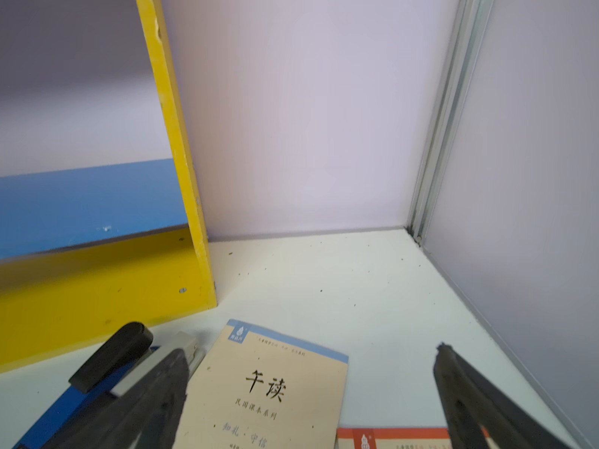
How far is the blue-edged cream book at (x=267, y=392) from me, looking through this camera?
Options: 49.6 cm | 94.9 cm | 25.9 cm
25.9 cm
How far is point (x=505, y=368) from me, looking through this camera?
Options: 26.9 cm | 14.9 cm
26.9 cm
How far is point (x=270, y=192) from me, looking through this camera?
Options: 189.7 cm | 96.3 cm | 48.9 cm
48.9 cm
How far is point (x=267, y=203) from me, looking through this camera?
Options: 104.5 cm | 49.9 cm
49.9 cm
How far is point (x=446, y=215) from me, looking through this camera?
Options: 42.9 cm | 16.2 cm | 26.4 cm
42.9 cm
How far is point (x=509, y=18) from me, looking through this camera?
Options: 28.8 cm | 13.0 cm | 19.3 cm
28.8 cm
